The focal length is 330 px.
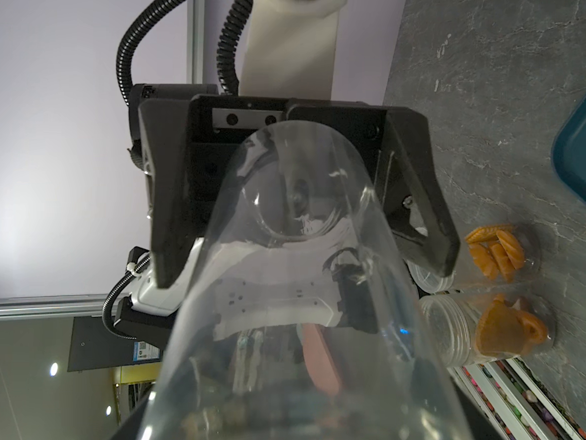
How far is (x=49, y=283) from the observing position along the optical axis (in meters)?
0.76

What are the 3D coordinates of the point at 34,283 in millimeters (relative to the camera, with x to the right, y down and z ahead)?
(-557, 124, 755)

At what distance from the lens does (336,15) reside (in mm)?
122

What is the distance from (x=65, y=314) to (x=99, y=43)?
561 millimetres

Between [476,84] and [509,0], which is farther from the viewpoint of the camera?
[476,84]

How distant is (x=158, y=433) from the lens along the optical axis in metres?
0.08

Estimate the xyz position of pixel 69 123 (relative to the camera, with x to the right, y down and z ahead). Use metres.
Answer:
(-0.411, -0.168, 0.618)

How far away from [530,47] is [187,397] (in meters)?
0.45

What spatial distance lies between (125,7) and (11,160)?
342 mm

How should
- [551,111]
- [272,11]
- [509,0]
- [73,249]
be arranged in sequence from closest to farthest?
1. [272,11]
2. [551,111]
3. [509,0]
4. [73,249]

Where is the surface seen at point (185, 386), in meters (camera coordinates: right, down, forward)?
(-0.026, 0.038, 0.087)

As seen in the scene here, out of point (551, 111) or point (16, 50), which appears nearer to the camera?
point (551, 111)

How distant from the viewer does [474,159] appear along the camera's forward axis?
0.44 metres

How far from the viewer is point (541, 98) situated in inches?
13.51

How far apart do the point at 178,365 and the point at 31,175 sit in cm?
73.9

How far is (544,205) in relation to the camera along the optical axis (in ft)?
1.14

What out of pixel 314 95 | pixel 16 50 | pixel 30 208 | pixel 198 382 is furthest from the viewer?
pixel 30 208

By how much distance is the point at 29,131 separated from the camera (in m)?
0.61

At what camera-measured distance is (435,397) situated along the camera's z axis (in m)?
0.07

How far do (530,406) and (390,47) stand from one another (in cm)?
57.6

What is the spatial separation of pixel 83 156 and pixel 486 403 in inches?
29.93

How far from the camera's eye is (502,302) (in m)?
0.36

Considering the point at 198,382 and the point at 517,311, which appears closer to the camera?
the point at 198,382
